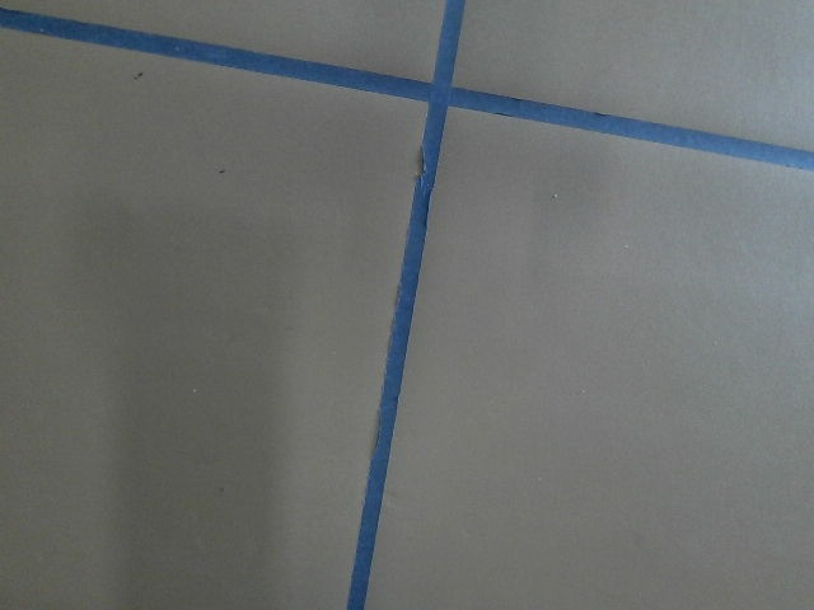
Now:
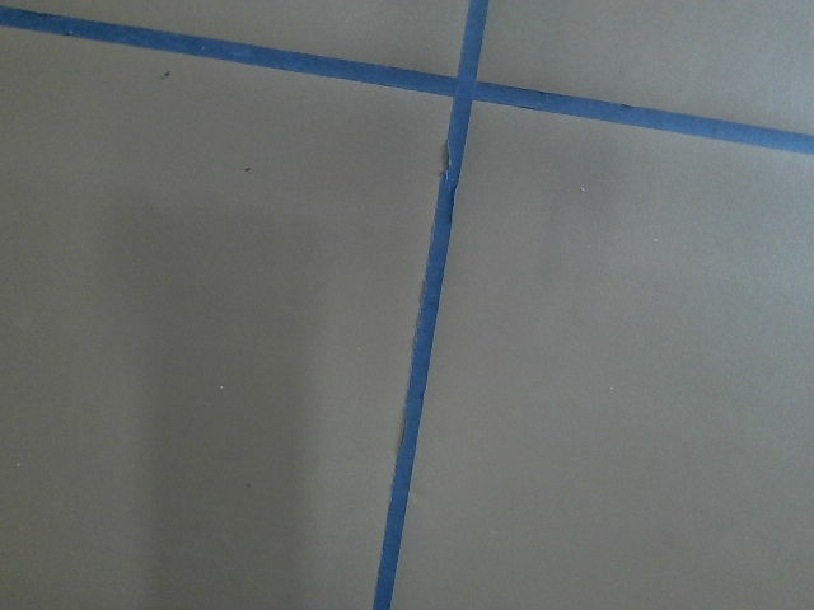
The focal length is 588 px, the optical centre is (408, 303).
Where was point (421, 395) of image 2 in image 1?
[396, 399]
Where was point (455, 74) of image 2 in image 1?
[431, 79]
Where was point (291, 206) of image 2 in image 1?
[266, 209]
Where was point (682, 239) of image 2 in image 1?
[652, 245]
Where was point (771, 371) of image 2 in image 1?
[737, 375]
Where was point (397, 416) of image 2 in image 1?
[371, 419]
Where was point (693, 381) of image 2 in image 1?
[663, 385]
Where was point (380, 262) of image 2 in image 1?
[355, 266]
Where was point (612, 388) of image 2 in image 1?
[583, 391]
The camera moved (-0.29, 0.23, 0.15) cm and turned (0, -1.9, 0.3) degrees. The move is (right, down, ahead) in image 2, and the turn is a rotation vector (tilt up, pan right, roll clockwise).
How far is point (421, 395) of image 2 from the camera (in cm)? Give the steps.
Match in image 1: (396, 399)
Lens distortion: small
With the camera's turn undone = (396, 399) rotated by (0, 1.9, -0.3) degrees = (416, 399)
Parallax in x = 416 - 421 = -5 px, too small to triangulate
Depth ≈ 33.8 cm
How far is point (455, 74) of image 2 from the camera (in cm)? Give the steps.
Match in image 1: (431, 79)
Lens distortion: small
With the camera's turn undone = (431, 79) rotated by (0, 1.9, -0.3) degrees = (449, 78)
Parallax in x = 449 - 455 = -6 px, too small to triangulate
Depth ≈ 32.0 cm
